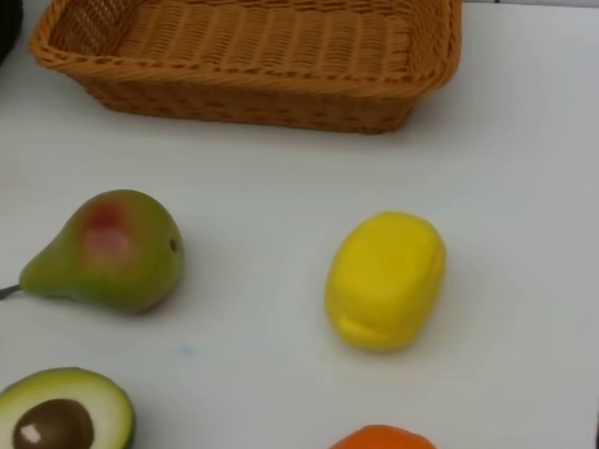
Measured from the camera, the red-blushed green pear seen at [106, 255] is 0.423 metres away.
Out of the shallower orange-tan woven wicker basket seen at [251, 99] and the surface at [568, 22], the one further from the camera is the surface at [568, 22].
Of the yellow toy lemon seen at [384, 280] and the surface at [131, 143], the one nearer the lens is the yellow toy lemon seen at [384, 280].
